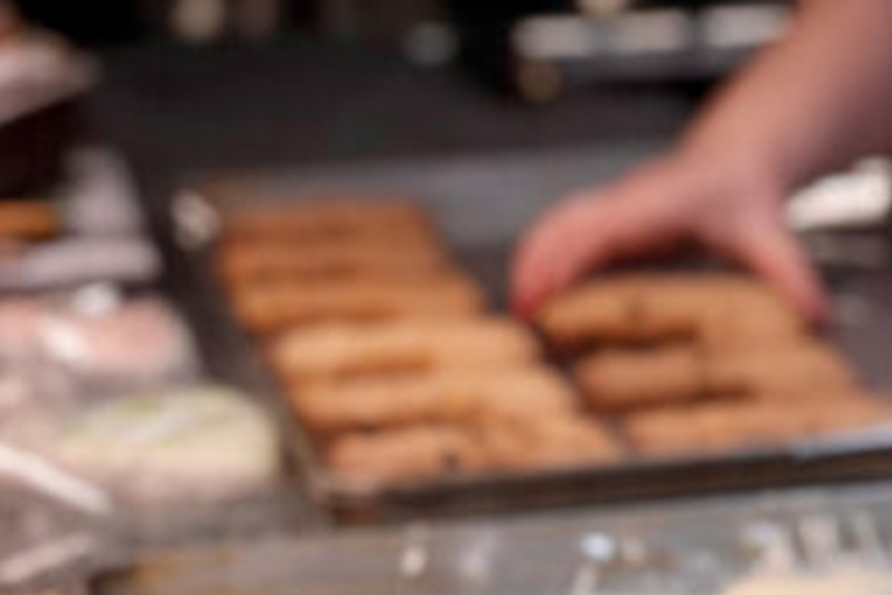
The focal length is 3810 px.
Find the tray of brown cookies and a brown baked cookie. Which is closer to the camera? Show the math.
Tray of brown cookies: pixel (694, 337), depth ~ 163.0 cm
Brown baked cookie: pixel (432, 397), depth ~ 146.3 cm
Comparison: 146.3 < 163.0
Closer to the camera: brown baked cookie
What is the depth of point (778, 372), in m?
1.540
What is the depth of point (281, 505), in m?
1.399
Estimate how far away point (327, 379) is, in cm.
150.7
